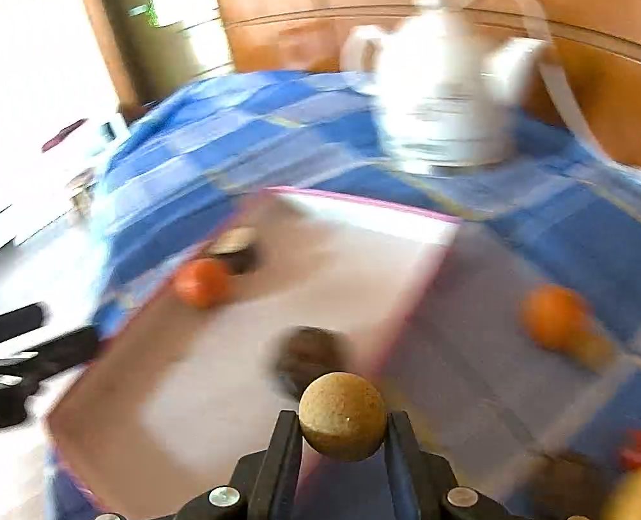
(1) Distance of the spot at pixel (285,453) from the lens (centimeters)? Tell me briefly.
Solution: The depth of the spot at pixel (285,453) is 9.0 cm.
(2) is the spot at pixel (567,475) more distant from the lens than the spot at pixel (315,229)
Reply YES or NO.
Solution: NO
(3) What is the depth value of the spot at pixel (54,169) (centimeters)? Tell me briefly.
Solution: From the viewpoint of this photo, the spot at pixel (54,169) is 190.7 cm away.
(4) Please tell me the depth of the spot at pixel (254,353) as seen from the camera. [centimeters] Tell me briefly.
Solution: In camera coordinates, the spot at pixel (254,353) has a depth of 26.5 cm.
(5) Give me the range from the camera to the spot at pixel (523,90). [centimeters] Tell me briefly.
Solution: In this image, the depth of the spot at pixel (523,90) is roughly 33.4 cm.
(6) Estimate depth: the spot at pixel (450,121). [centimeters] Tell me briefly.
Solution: The camera is separated from the spot at pixel (450,121) by 35.9 cm.
